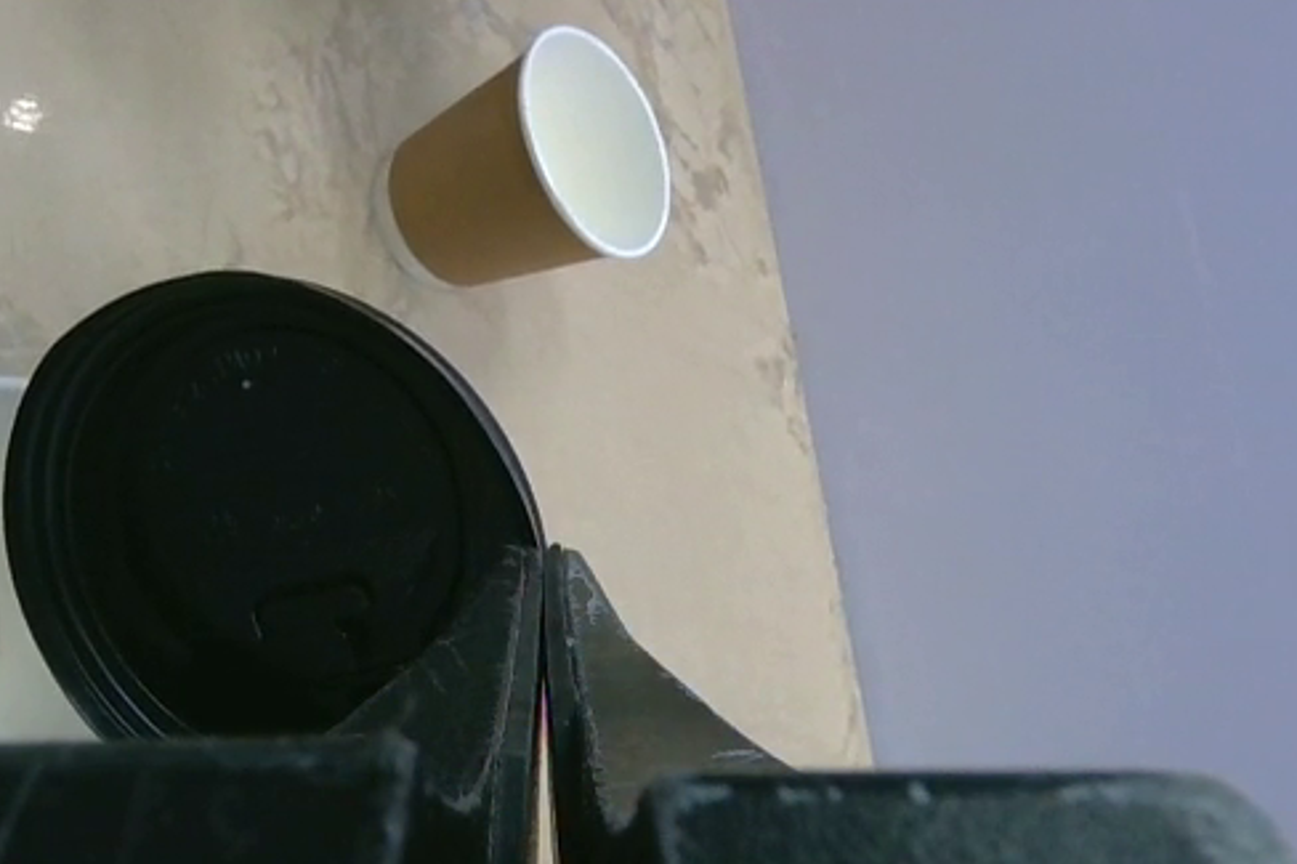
<question>More than 5 cm wide: is that true of the brown cup at (540, 174)?
(1) No
(2) Yes</question>
<answer>(2)</answer>
<question>how far away is the brown cup at (540, 174) from the camera in this shot
(1) 25.0 cm
(2) 17.8 cm
(3) 35.1 cm
(4) 12.6 cm</question>
<answer>(3)</answer>
<question>Along its longest axis, how long is the brown cup at (540, 174)?
(1) 11.1 cm
(2) 5.1 cm</question>
<answer>(1)</answer>
<question>Depth of the black lid at (261, 493) from the viewer?
(1) 8.6 cm
(2) 16.7 cm</question>
<answer>(2)</answer>
